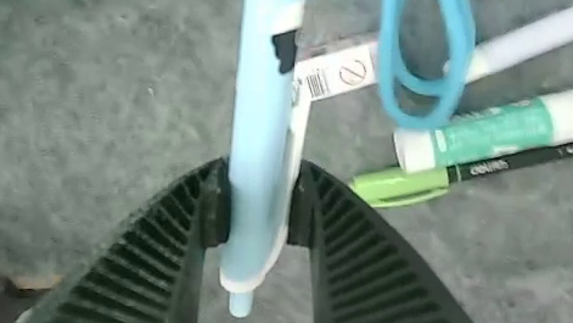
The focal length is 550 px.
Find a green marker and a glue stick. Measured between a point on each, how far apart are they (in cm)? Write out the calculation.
Green marker: pixel (391, 188), depth ≈ 22.9 cm
Glue stick: pixel (567, 116), depth ≈ 21.8 cm
Offset across the image ≈ 7.4 cm
Depth offset = 22.9 - 21.8 = 1.1 cm
Straight-line distance = √(offset across the image² + depth offset²) = √(7.4² + 1.1²) = 7.5 cm
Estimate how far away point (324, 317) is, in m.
0.087
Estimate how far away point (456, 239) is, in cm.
24.9
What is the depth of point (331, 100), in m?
0.226
